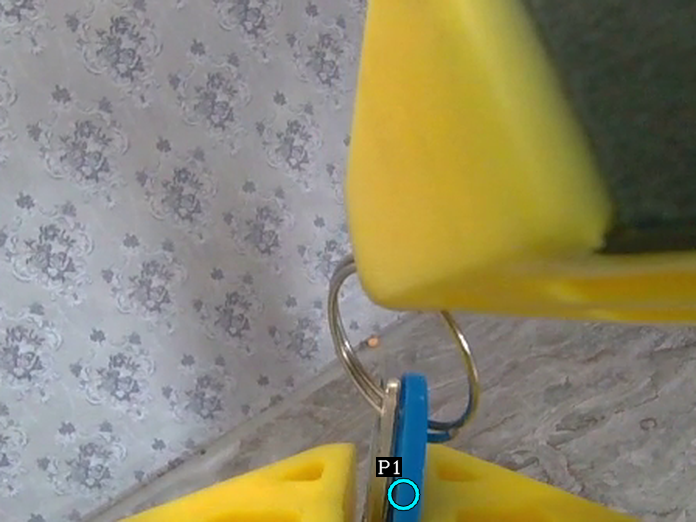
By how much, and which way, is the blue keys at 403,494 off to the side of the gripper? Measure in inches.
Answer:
Right by 0.1 inches
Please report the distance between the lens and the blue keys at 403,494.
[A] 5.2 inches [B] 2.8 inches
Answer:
[B] 2.8 inches
